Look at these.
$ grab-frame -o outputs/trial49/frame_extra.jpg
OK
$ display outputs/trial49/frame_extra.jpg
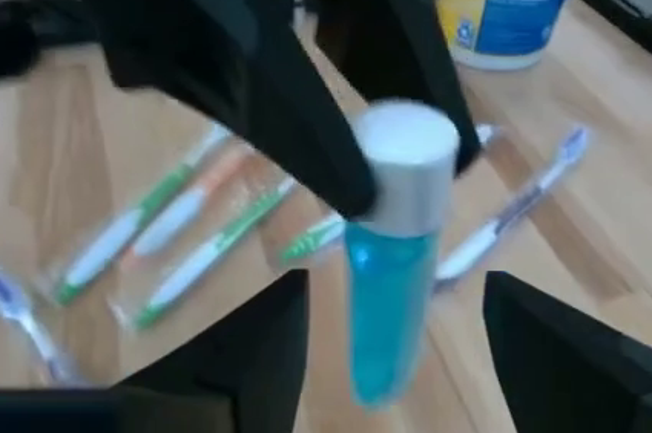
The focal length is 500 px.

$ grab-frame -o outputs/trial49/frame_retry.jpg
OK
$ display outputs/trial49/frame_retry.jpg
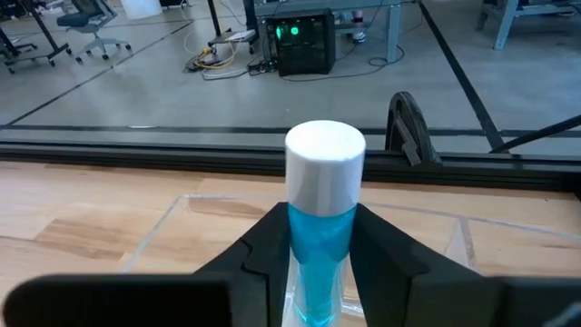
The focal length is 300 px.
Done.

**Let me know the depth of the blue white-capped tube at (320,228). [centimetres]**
~8.6 cm

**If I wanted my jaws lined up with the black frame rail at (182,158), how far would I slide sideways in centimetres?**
left 11.6 cm

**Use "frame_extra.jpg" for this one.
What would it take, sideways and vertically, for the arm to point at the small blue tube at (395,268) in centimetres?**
left 0.0 cm / up 0.3 cm

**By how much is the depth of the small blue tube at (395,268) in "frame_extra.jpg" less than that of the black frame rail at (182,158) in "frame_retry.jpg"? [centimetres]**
17.7 cm

